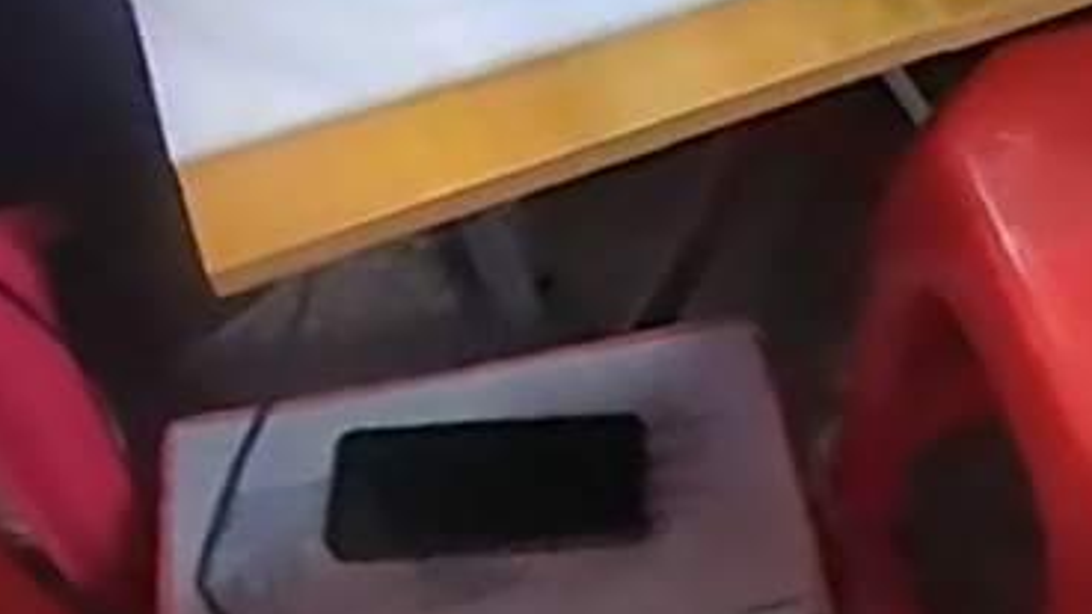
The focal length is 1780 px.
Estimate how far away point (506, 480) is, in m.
0.95
